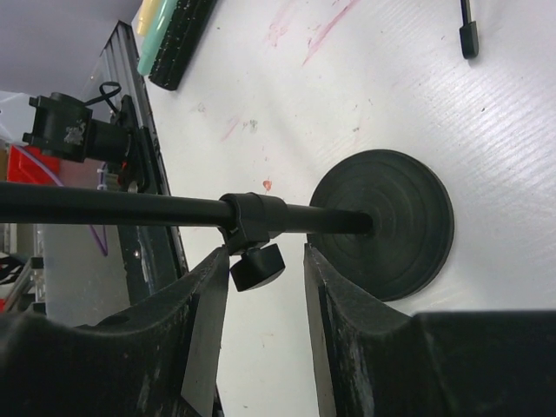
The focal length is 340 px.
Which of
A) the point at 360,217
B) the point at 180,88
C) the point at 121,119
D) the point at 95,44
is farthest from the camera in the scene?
the point at 95,44

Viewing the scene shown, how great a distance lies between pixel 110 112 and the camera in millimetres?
625

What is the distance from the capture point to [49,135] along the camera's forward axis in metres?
0.450

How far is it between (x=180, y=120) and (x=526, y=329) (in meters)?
0.494

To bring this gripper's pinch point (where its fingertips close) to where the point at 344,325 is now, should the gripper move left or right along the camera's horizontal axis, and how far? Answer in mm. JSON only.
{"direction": "right", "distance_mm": 19}

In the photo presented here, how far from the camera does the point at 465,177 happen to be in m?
0.227

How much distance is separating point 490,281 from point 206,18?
1.508ft

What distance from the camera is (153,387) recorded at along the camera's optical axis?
0.201ft

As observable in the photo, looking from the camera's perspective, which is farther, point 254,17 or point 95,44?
point 95,44

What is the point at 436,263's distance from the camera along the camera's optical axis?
22.1 centimetres

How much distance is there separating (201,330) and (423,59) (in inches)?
9.97

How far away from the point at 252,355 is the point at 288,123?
0.233 metres

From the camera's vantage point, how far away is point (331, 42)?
31.5 cm

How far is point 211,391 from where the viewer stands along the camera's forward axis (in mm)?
109

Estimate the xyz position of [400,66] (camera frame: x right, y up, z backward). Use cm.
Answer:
(9.4, 11.3, -26.7)

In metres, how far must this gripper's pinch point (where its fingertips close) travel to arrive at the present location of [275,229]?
0.020

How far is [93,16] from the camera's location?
64.8 centimetres

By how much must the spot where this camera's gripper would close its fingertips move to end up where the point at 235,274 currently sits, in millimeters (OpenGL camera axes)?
(-14, -8, -2)

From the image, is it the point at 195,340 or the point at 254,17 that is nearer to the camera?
the point at 195,340

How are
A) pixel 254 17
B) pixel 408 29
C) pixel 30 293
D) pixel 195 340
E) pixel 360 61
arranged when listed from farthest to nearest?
pixel 30 293 > pixel 254 17 > pixel 360 61 > pixel 408 29 > pixel 195 340

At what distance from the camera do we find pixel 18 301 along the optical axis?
887 mm

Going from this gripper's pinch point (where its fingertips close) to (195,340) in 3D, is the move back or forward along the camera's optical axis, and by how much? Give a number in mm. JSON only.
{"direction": "back", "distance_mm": 60}

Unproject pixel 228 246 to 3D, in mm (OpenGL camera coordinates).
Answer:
(-23, -16, -152)

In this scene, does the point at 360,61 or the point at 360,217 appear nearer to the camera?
the point at 360,217

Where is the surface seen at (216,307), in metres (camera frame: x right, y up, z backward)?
(-0.022, -0.034, -0.118)

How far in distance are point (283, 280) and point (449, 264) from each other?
14.8 cm

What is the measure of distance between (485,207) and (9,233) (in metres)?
2.472
